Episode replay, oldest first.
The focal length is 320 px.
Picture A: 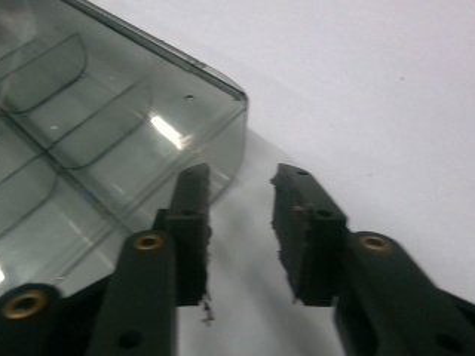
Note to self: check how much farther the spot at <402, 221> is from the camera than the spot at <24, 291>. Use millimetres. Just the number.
91
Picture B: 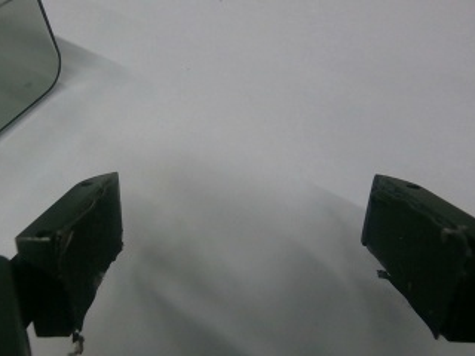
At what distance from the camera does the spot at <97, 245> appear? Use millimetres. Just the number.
77
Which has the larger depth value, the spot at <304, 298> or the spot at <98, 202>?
spot at <304, 298>
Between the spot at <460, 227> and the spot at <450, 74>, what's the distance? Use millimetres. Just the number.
163
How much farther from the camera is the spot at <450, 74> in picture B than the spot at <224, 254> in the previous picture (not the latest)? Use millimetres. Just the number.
56
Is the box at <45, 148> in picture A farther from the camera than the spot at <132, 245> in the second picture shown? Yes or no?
Yes.
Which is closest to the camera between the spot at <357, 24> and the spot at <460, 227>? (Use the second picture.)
spot at <460, 227>
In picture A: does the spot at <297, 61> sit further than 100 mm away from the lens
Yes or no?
Yes.
